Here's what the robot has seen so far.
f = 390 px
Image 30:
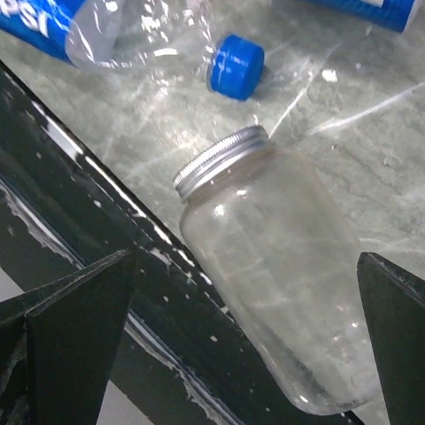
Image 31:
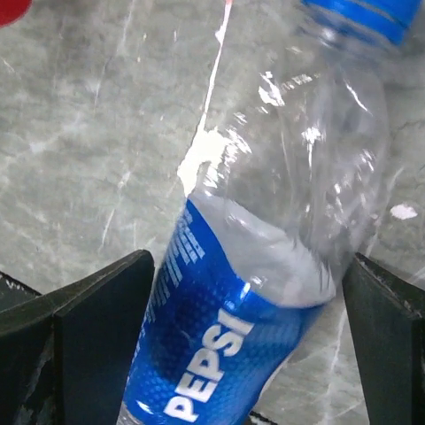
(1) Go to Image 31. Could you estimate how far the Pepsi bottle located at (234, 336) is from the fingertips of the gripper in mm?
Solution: 36 millimeters in a straight line.
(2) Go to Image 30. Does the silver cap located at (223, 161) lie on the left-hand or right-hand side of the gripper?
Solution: It's left for the silver cap located at (223, 161).
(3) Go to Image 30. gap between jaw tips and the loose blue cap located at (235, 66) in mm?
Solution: 97 millimeters, roughly.
